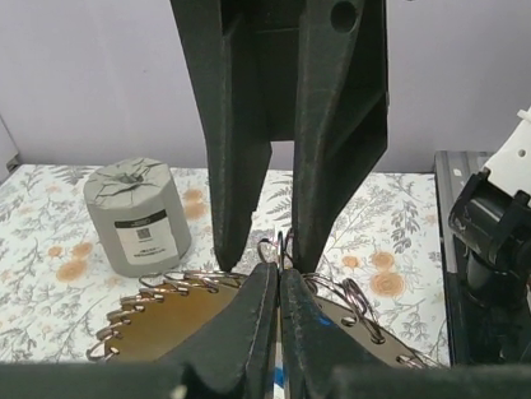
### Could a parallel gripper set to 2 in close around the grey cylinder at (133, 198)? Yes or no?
No

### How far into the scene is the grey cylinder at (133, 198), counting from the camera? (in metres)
0.57 m

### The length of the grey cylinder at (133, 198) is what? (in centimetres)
14 cm

